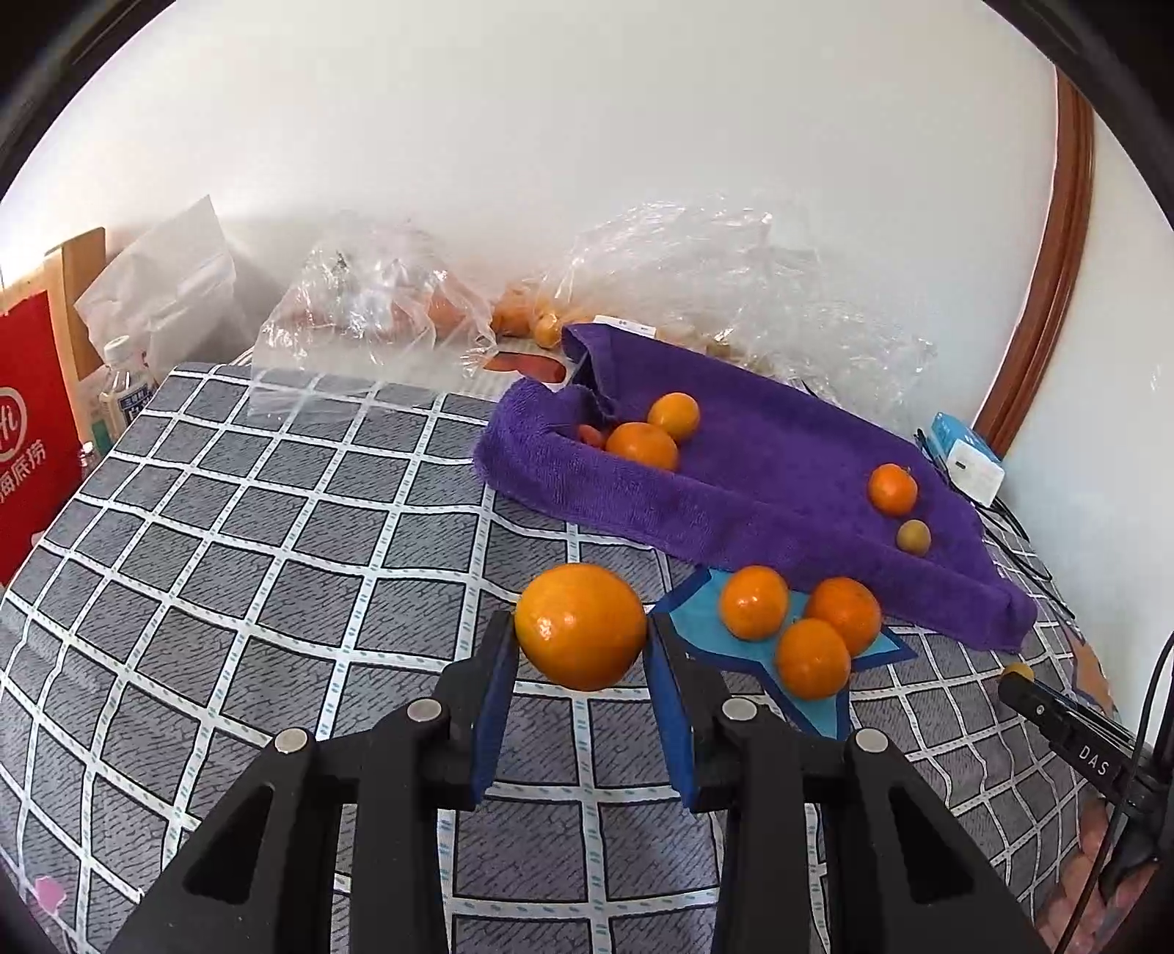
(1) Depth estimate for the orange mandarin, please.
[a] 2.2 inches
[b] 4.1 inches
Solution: b
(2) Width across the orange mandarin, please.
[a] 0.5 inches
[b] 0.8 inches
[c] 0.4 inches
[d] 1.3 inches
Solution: d
